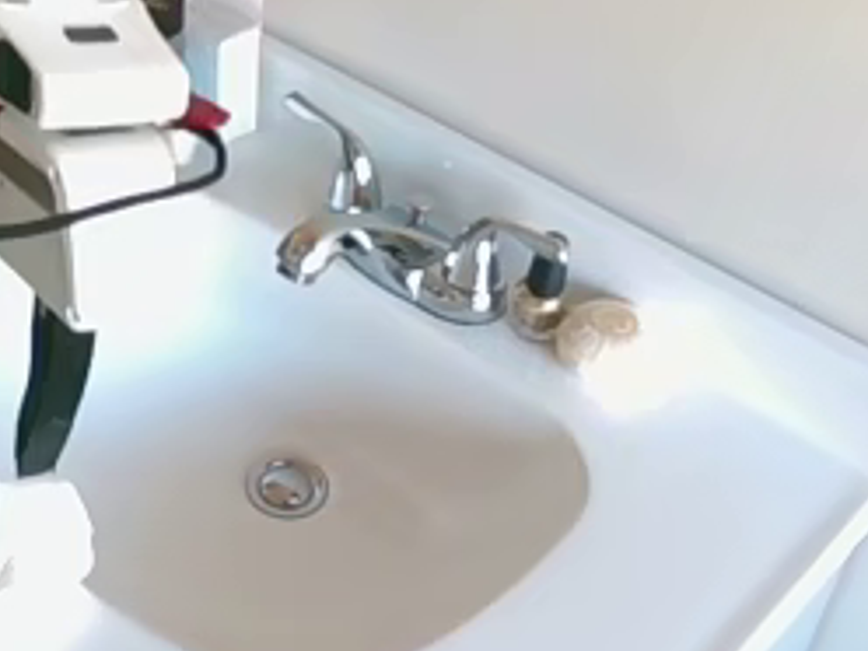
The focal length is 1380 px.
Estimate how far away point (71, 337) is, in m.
0.577
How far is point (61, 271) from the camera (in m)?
0.536
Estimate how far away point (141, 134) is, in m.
0.534
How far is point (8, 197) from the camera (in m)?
0.572
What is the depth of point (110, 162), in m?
0.520
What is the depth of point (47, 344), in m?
0.572
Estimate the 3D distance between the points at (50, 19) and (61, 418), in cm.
17.7
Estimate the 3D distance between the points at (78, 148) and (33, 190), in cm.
4.8
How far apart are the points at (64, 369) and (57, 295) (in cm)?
5.6
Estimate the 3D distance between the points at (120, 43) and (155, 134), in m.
0.039
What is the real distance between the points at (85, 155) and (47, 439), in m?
0.151
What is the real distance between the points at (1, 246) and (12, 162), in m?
0.037
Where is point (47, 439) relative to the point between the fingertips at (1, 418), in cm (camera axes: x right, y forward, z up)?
2.8, -4.5, -0.2
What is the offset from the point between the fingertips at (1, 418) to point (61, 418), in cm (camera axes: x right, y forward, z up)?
3.4, -4.7, 0.8
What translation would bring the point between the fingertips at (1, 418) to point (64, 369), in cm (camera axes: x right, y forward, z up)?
3.7, -6.2, 3.1
